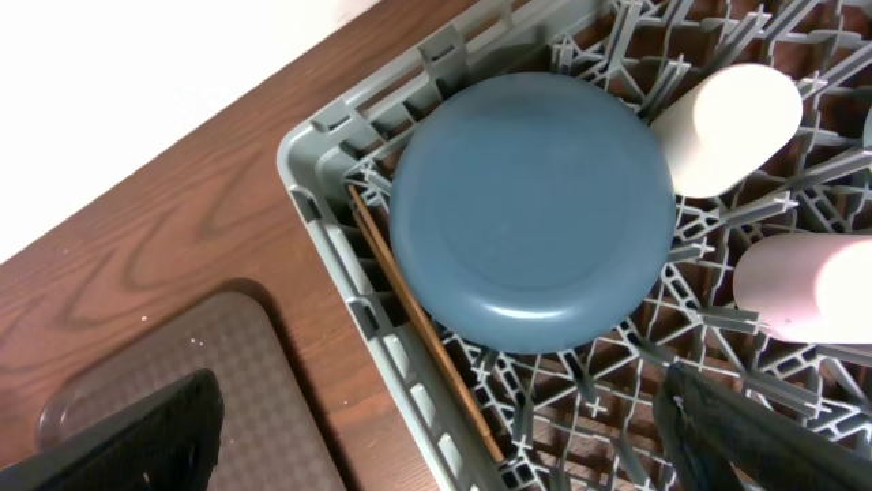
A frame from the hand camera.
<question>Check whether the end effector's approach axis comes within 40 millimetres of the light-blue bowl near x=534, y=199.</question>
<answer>no</answer>
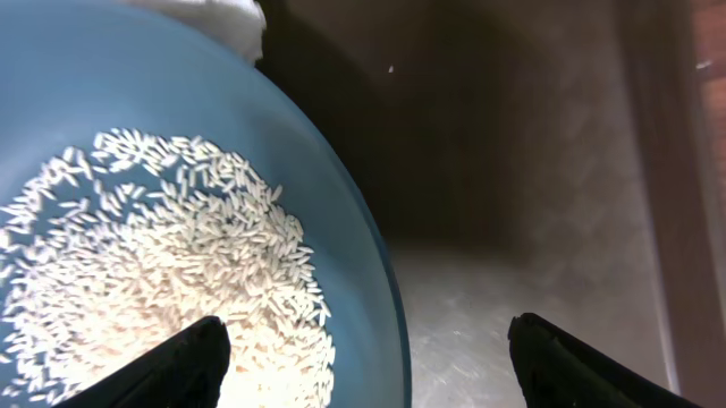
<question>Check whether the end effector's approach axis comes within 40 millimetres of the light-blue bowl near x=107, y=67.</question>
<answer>no</answer>
